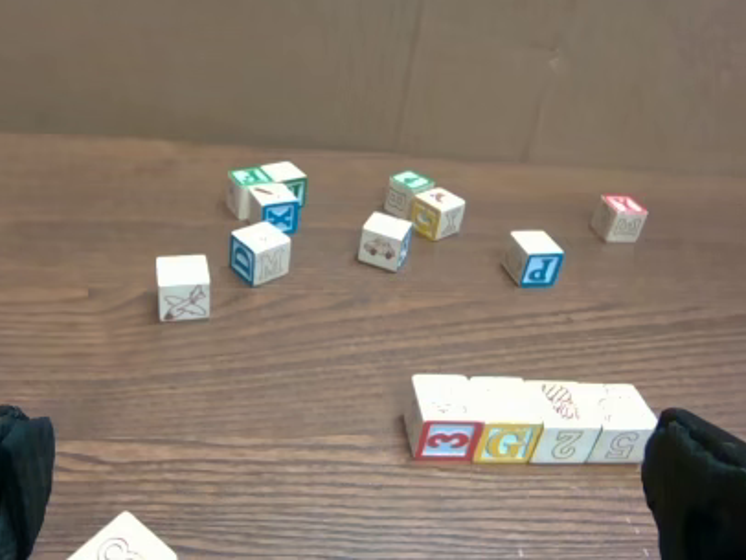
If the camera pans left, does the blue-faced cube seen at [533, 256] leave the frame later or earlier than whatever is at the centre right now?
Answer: earlier
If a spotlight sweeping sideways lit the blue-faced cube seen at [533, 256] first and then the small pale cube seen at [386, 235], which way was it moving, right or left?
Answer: left
